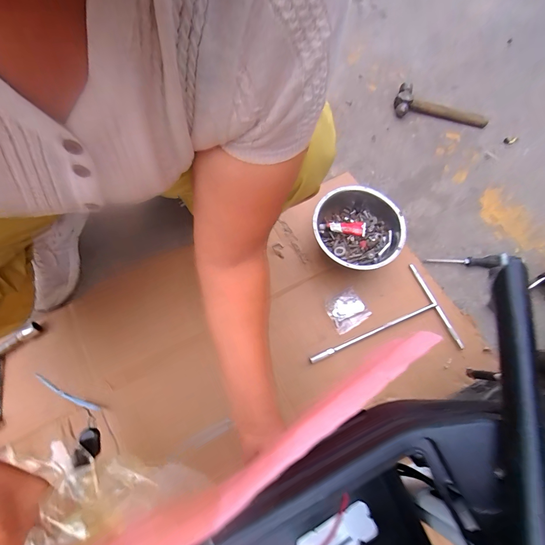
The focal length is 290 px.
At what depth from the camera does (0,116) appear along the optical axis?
184 millimetres

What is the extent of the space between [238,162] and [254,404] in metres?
0.294

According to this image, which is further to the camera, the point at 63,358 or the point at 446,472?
the point at 63,358

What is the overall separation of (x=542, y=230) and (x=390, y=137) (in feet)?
1.457

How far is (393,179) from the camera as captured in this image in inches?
28.53

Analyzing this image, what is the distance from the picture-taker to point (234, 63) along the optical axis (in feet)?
0.586

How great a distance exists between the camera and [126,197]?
0.294m

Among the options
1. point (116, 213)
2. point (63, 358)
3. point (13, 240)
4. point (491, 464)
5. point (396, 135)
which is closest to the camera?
point (491, 464)

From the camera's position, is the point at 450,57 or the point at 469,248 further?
the point at 450,57

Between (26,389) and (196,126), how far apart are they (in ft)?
1.953

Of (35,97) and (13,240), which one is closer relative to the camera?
(35,97)

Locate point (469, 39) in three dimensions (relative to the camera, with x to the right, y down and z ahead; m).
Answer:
(0.631, -0.744, 0.942)

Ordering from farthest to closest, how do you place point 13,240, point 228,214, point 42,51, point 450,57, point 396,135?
point 450,57
point 396,135
point 13,240
point 228,214
point 42,51

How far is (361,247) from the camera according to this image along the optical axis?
614 mm

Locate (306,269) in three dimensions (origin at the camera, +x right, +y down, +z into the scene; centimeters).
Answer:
(7.4, -0.6, 64.2)

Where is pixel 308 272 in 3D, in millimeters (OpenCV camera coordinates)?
(79, 0, 640)

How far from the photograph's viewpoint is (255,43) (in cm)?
17.1

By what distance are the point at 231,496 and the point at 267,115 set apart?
0.879 feet

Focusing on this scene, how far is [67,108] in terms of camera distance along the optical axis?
192 mm

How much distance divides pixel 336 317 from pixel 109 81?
0.520m

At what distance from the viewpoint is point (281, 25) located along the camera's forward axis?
162 millimetres

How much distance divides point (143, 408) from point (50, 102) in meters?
0.536

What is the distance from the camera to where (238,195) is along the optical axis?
0.268 meters
